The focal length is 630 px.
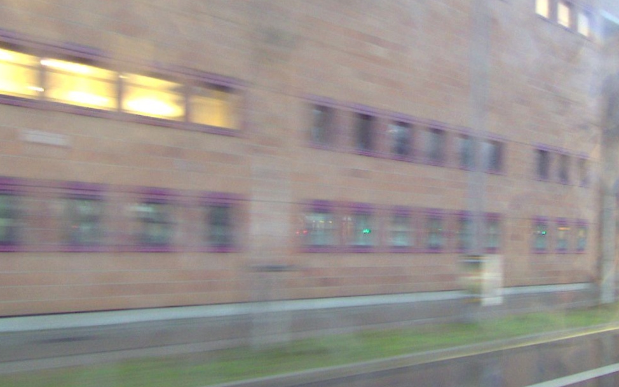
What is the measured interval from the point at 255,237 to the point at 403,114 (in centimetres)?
476

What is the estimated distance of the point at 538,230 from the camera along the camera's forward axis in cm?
1824

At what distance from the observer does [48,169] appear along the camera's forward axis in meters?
9.29

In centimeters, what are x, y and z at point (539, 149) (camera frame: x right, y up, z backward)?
(649, 119, -1797)

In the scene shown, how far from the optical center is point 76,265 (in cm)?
948

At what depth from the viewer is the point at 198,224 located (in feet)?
35.6

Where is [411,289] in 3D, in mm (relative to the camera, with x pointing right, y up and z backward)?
(2345, -2126, -14375)

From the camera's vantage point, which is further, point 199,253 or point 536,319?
point 536,319

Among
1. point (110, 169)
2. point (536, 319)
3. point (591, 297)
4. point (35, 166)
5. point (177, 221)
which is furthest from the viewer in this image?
point (591, 297)

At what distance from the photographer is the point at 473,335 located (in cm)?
1010

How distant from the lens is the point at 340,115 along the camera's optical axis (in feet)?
42.9

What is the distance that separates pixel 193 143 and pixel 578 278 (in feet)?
44.9

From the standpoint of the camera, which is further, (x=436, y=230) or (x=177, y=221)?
(x=436, y=230)

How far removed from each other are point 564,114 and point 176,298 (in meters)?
13.4

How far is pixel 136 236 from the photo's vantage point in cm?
1013

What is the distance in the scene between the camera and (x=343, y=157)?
1310cm

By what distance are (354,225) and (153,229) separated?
4824 millimetres

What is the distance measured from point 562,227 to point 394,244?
7.75 metres

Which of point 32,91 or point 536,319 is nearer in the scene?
point 32,91

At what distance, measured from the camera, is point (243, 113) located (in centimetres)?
1154

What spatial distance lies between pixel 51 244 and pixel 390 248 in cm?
731

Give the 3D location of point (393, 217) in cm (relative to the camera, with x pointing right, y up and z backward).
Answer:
(191, -52, -1426)

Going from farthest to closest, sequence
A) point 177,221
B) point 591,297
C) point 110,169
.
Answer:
point 591,297 → point 177,221 → point 110,169
